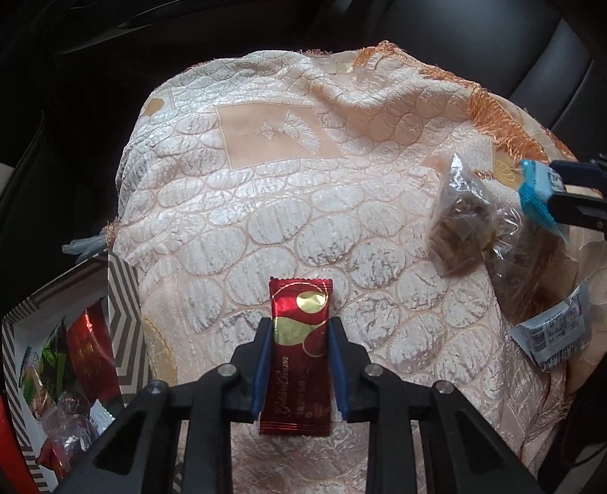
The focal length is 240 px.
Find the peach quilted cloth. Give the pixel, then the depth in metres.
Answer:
(302,197), 0.166 metres

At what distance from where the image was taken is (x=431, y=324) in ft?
0.41

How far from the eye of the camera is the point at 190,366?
0.367ft

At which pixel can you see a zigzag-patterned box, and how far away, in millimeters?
[121,306], 109 millimeters

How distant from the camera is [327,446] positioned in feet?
0.30

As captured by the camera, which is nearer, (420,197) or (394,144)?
(420,197)

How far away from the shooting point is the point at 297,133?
0.26 metres

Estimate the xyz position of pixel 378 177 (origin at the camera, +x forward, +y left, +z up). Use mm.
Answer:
(228, -77, 71)

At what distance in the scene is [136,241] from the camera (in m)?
0.15

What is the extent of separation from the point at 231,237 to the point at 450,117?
0.26 metres

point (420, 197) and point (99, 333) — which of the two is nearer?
point (99, 333)

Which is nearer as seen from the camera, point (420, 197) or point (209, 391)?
point (209, 391)

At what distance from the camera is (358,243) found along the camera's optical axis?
147mm

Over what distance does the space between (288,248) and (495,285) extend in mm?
150

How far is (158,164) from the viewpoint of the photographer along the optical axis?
185mm

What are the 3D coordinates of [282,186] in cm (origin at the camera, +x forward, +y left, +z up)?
(19.9, 1.7, 5.2)

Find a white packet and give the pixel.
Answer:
(551, 334)

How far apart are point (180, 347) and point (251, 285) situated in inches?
2.27

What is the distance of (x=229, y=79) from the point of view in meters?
0.32

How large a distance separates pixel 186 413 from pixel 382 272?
12.6 centimetres
